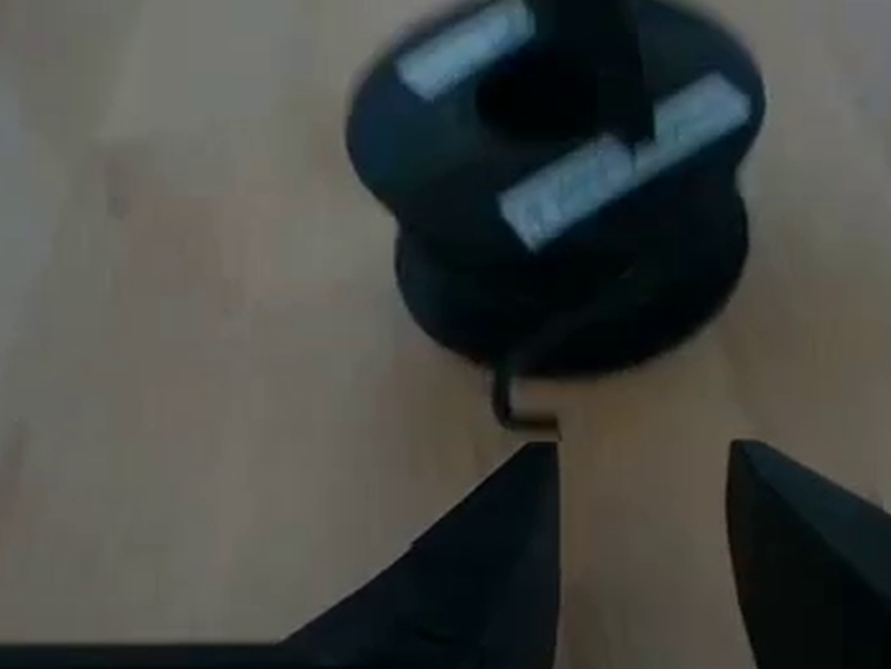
Is the gripper positioned left of the small black spool at (552,123)? Return a boolean.
false

Could the fingertips reach the white label at (603,172) only by traveling more than 8 centimetres in a straight line? Return a boolean.
false

If we drive the gripper forward 3 centimetres, do the fingertips go past the point where they'd be even with the small black spool at (552,123)? Return a boolean.
false

Avoiding the small black spool at (552,123): gripper up or down in frame?
down

